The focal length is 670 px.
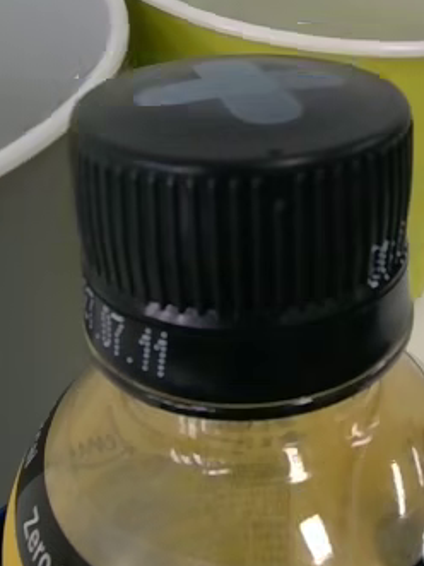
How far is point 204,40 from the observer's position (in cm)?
22.5

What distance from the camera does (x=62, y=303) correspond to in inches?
9.25

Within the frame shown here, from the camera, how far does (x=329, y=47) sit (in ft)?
0.68

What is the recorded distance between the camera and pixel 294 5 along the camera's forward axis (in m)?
0.39

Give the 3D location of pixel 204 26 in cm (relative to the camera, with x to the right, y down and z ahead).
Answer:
(-0.2, -8.5, 21.9)

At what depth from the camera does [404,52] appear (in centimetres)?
20.6

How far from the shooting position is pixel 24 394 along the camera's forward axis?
0.816ft

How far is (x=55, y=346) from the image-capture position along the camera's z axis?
0.805 feet

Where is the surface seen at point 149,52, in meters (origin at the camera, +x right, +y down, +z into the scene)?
(-0.024, -0.089, 0.257)

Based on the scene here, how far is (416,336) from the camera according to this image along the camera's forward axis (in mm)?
417

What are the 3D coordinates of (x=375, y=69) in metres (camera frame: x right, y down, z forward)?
(0.053, -0.070, 0.212)

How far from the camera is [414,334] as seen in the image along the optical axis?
1.371ft
